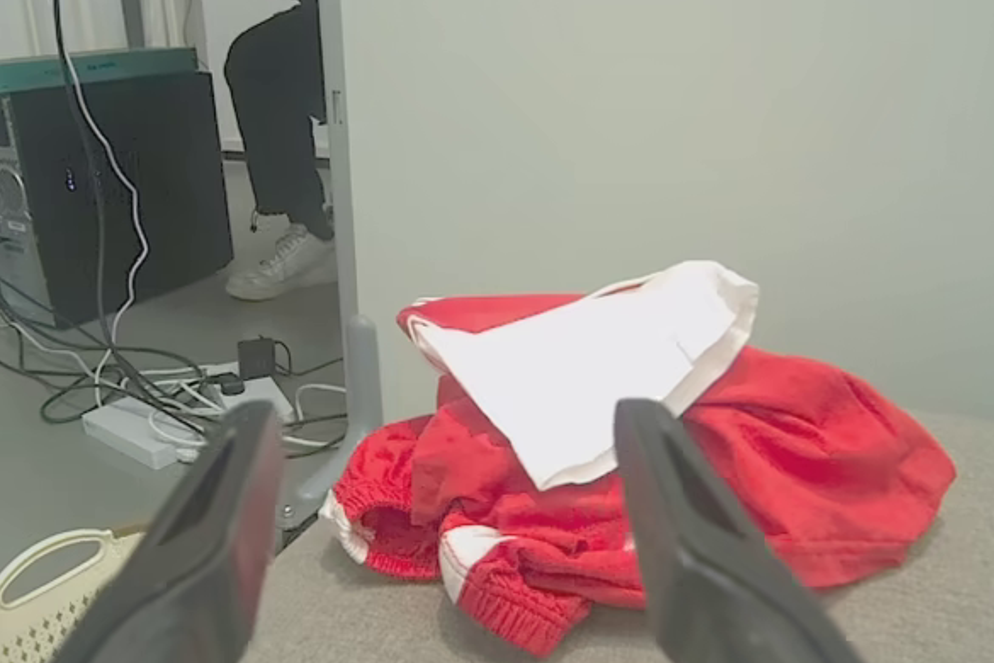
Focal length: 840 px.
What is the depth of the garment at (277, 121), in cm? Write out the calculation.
Actual size ≈ 34.3 cm
Opposite edges: (269, 20), (285, 215)
Size in pixels = √((285 − 269)² + (215 − 20)²) = 196 px
Distance = focal length × actual size / size in pixels = 840 × 34.3 / 196 = 147.0 cm
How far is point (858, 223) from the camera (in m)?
0.696
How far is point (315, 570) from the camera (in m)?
0.360
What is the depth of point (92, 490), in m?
1.053
